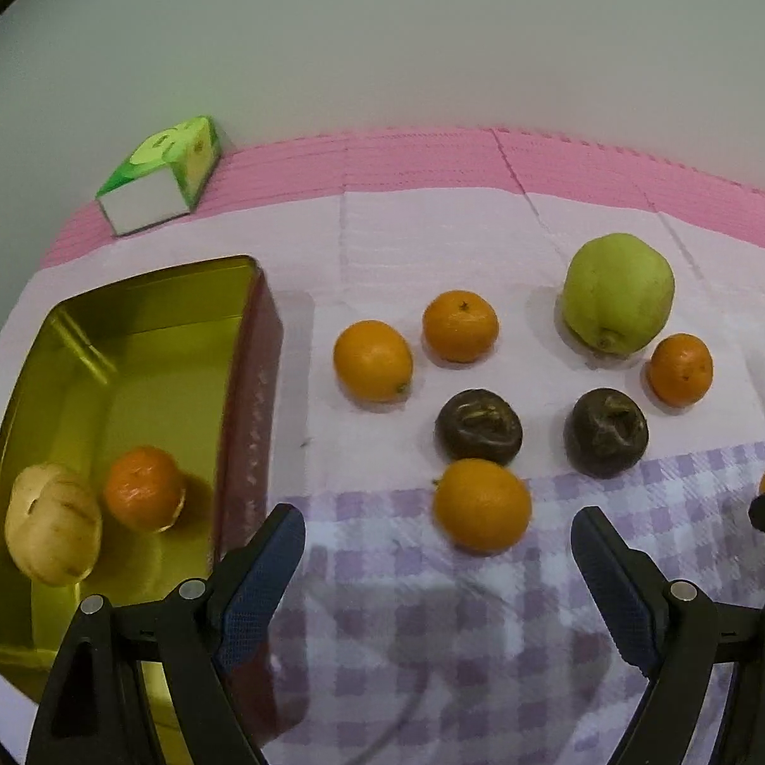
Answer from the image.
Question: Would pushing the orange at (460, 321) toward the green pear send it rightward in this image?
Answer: yes

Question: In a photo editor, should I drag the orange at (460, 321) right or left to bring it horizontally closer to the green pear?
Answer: right

